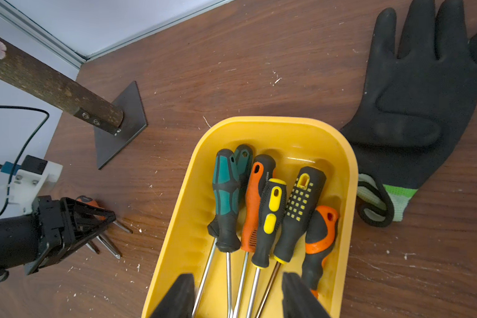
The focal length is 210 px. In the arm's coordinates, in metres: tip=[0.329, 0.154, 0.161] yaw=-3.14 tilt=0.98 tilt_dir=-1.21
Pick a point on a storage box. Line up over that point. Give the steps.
Storage box: pixel (292, 140)
Going straight down, the gripper lands at: (301, 278)
Offset right in the image ≈ 0.015 m, ignoring height (the point only appears left of the landing spot because of the viewpoint)
Offset up in the image ≈ 0.123 m
Image right, in the arm's axes = (cos(yaw), sin(yaw)) = (cos(-3.14), sin(-3.14)) = (-1.000, -0.002)
Image up, in the arm's axes = (-sin(yaw), cos(yaw)) = (0.002, -1.000)
Move = offset right × image right + offset up × image up = 0.015 × (-1.000, -0.002) + 0.123 × (0.002, -1.000) = (-0.015, -0.123) m
Goal = tip + move = (0.329, 0.154) + (-0.015, -0.123) = (0.314, 0.031) m
Distance to move = √((-0.015)² + (-0.123)²) = 0.124 m
Lined up already (within 0.02 m)? 0.124 ≥ 0.02, so no
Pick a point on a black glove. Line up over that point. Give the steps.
Black glove: pixel (422, 107)
Going straight down, the gripper lands at: (301, 278)
Offset right in the image ≈ 0.133 m
Offset up in the image ≈ 0.139 m
Image right, in the arm's axes = (cos(yaw), sin(yaw)) = (cos(-3.14), sin(-3.14)) = (-1.000, -0.002)
Image up, in the arm's axes = (-sin(yaw), cos(yaw)) = (0.002, -1.000)
Move = offset right × image right + offset up × image up = 0.133 × (-1.000, -0.002) + 0.139 × (0.002, -1.000) = (-0.133, -0.139) m
Goal = tip + move = (0.329, 0.154) + (-0.133, -0.139) = (0.196, 0.015) m
Distance to move = √((-0.133)² + (-0.139)²) = 0.192 m
Lined up already (within 0.02 m)? 0.192 ≥ 0.02, so no
